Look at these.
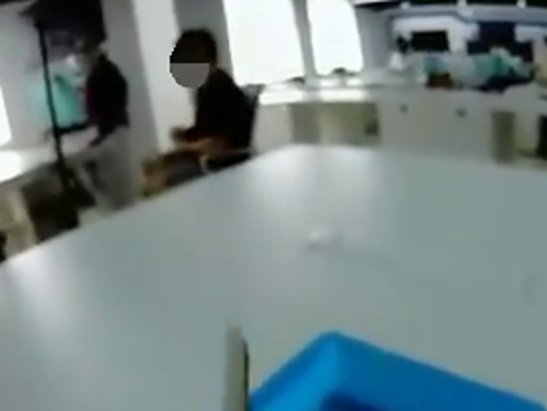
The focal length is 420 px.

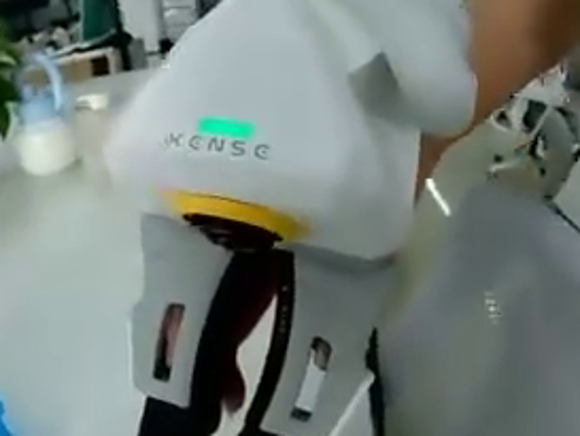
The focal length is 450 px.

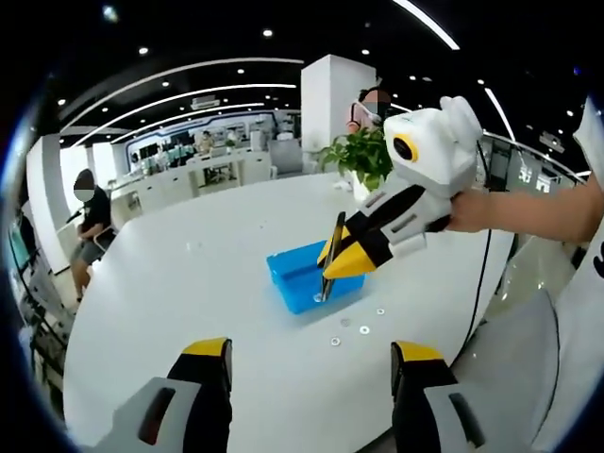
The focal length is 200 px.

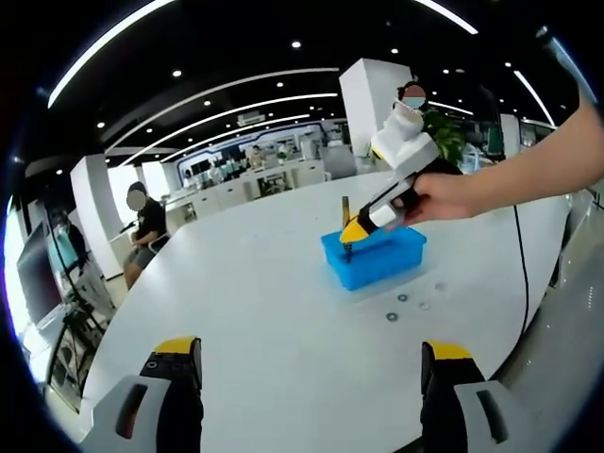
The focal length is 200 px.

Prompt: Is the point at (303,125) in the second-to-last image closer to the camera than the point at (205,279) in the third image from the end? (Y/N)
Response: N

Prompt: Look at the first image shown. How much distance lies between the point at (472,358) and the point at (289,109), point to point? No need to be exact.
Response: 295 centimeters

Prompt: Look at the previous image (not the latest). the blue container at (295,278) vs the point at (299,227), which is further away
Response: The point at (299,227)

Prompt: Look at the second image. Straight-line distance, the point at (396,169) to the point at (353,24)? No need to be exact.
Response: 3 centimeters

